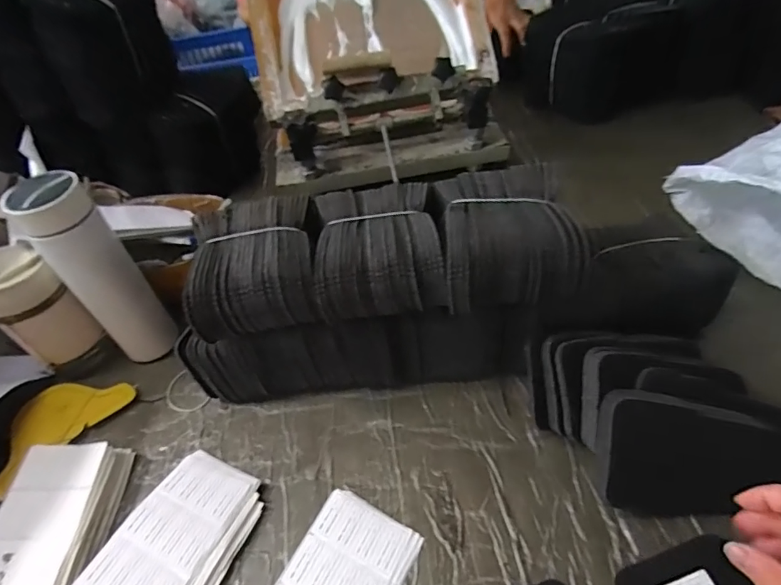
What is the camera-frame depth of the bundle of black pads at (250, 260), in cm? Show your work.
Opposite edges: (247, 200), (247, 334)
Physical size across the view ≈ 12.9 cm
Size in pixels = 334 − 200 = 134 px
Focal length ≈ 470 px
Depth = focal length × physical size ÷ size in pixels = 470 × 12.9 ÷ 134 = 45.2 cm
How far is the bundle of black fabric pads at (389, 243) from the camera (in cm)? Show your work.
Opposite edges: (383, 186), (383, 316)
Physical size across the view ≈ 12.6 cm
Size in pixels = 316 − 186 = 130 px
Depth = focal length × physical size ÷ size in pixels = 470 × 12.6 ÷ 130 = 45.6 cm
